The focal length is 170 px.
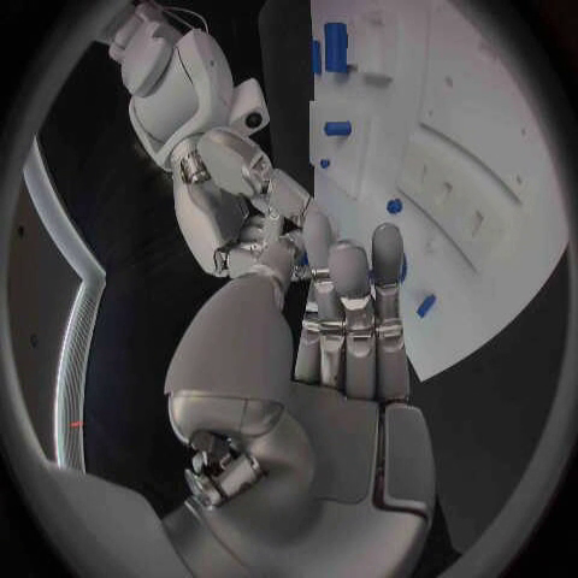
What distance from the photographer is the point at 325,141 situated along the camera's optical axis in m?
0.232

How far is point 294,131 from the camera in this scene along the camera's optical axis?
34.3cm

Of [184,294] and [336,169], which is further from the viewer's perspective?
[184,294]

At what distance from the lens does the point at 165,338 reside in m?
0.672

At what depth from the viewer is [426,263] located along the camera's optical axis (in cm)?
14.6

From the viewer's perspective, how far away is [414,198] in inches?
5.21

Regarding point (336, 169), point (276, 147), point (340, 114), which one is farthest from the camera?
point (276, 147)

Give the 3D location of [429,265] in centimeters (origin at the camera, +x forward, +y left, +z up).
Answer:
(14.4, -15.4, 2.0)

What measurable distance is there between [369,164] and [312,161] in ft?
0.502

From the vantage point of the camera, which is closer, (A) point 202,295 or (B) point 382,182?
(B) point 382,182

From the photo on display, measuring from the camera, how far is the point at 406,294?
190 millimetres

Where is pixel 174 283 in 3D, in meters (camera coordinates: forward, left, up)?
(0.853, 0.709, 0.024)

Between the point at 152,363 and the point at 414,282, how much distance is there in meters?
0.988

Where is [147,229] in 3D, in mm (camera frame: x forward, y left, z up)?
(1091, 1267, 418)

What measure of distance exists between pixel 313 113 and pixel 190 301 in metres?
0.848

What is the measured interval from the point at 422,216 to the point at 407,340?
0.149 m

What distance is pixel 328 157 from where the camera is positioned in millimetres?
246

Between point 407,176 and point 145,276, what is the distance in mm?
1421

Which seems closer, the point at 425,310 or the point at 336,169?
the point at 425,310

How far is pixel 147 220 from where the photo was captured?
1.069 m

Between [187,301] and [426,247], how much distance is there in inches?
37.58

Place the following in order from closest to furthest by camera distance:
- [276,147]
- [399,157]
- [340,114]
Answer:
[399,157]
[340,114]
[276,147]

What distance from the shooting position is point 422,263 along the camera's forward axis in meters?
0.153
